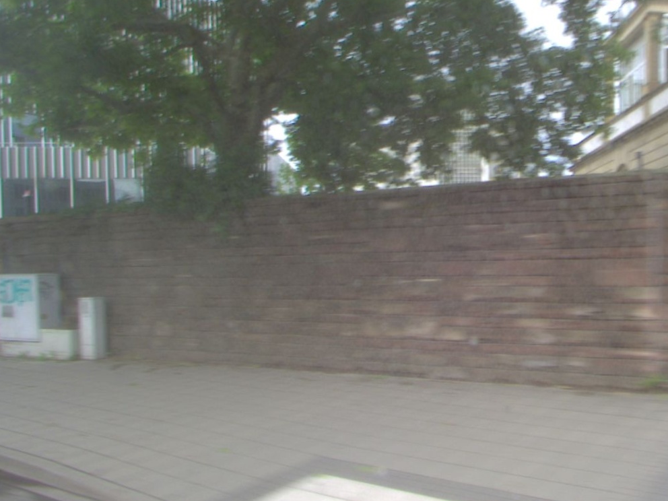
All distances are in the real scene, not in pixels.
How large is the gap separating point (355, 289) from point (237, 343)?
2.18 metres

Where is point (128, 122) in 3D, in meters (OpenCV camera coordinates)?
(-4.39, -2.68, 15.66)

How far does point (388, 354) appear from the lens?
8.34 meters

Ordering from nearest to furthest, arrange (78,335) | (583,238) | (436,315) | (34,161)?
(583,238) < (436,315) < (78,335) < (34,161)

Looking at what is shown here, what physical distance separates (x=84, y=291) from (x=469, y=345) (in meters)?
7.09

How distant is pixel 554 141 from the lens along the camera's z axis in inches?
622

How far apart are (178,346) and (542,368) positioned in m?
5.79

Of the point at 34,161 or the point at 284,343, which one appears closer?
the point at 284,343

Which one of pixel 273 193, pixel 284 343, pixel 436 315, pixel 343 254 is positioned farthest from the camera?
pixel 273 193

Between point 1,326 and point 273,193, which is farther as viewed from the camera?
point 1,326

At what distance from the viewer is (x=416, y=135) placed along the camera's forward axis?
1167 cm

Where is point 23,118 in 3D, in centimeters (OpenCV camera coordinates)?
(-839, -346, 2031)

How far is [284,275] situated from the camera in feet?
30.9

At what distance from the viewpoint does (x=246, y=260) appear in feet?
32.2

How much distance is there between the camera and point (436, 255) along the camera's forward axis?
802 centimetres

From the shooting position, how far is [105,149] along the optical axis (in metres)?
20.2

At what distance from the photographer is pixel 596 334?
22.4 feet

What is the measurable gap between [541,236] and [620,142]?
1940 centimetres

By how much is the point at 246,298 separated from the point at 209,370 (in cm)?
109

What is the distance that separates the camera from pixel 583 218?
22.8ft

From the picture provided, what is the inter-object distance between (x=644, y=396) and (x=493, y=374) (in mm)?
1794

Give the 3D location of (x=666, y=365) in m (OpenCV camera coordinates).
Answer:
(3.46, 1.15, 6.39)
